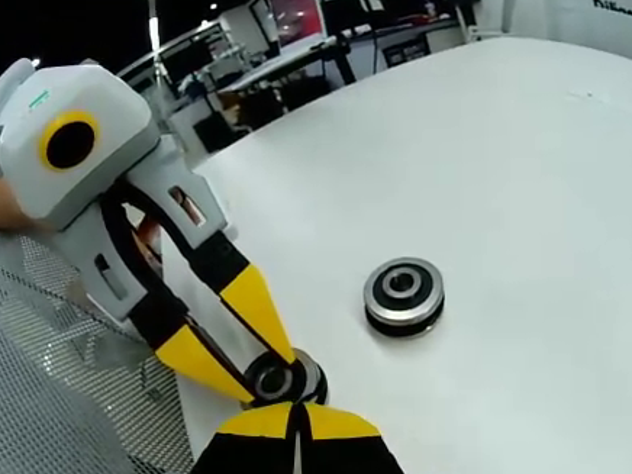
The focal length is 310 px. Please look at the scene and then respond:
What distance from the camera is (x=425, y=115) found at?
34.8 centimetres

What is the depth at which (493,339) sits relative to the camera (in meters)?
0.125

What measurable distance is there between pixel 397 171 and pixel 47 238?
26.7 cm

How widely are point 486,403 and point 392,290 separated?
72mm

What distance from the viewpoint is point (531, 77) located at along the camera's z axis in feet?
1.190

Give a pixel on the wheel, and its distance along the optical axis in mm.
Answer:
(281, 380), 129 mm

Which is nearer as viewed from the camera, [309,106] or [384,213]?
[384,213]

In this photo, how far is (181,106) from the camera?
9.402 feet

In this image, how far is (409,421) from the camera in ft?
0.366

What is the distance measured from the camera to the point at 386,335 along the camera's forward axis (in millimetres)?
145

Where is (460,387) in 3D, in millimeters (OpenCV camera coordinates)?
(66, 66, 114)

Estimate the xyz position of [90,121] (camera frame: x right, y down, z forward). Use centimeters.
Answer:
(-8.7, -4.7, 9.0)

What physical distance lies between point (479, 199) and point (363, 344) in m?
0.136

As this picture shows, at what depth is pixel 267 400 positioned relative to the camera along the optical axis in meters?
0.123

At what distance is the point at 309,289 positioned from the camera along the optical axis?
0.195m

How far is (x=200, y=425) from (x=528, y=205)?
0.832ft

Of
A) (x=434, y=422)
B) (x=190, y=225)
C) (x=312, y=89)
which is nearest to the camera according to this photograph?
(x=434, y=422)

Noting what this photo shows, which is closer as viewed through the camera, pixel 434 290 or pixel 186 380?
pixel 434 290
